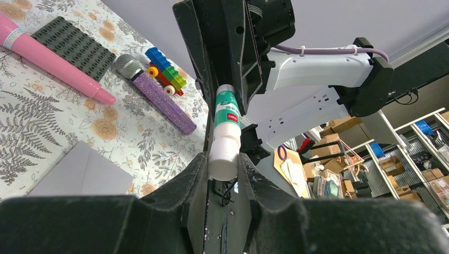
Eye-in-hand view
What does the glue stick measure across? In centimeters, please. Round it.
2
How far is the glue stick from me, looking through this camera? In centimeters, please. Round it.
14
